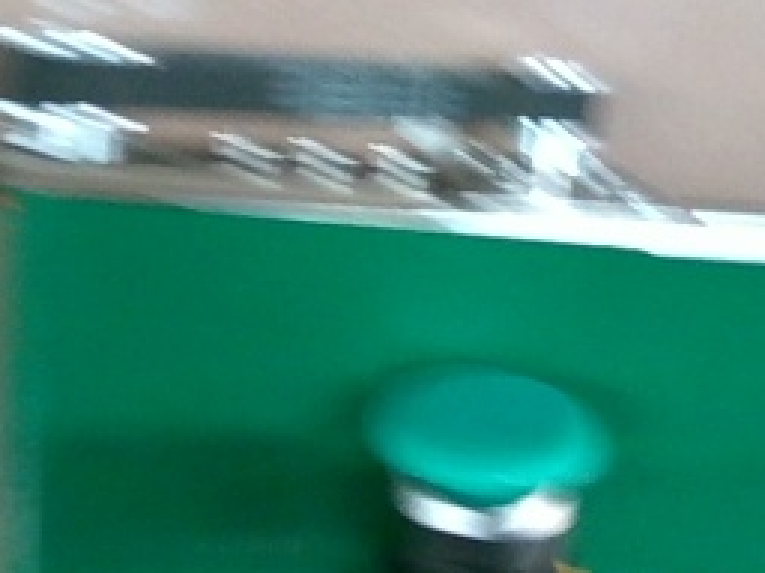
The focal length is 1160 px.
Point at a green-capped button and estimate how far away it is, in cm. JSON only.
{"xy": [485, 437], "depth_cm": 21.7}
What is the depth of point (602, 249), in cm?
22.3
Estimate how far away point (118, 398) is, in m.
0.215
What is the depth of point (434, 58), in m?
0.279
